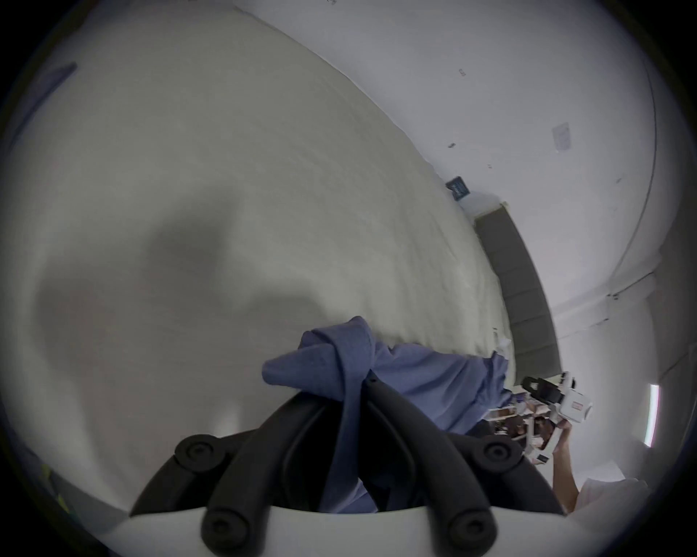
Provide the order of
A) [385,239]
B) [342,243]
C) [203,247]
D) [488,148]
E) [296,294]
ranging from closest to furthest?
[203,247], [296,294], [342,243], [385,239], [488,148]

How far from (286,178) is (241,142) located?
0.184ft

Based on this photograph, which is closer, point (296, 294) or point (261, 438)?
point (261, 438)

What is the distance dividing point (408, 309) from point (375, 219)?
0.11 m

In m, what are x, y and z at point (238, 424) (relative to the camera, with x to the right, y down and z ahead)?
(-0.063, 0.084, 0.088)

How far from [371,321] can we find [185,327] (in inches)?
5.70

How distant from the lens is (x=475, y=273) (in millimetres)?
554

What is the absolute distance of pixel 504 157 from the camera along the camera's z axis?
33.25 inches

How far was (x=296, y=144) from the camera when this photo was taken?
18.6 centimetres

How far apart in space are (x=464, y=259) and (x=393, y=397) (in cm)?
52.4

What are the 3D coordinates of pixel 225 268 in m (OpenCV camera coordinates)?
(-0.076, -0.006, 0.113)

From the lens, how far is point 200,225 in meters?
0.11

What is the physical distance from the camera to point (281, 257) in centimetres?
14.1

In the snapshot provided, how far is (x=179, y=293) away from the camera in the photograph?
8.9cm

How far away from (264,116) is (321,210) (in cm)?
13.5

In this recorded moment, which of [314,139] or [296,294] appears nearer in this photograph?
[296,294]

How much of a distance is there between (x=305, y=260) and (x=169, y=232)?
0.10 metres

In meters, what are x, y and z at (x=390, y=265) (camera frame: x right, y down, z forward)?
(0.047, -0.015, 0.228)

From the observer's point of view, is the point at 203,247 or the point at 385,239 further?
the point at 385,239

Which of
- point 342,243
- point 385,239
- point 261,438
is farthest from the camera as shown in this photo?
point 385,239

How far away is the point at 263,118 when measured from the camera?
16.5cm

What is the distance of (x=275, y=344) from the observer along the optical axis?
0.12 meters

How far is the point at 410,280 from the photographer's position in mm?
251
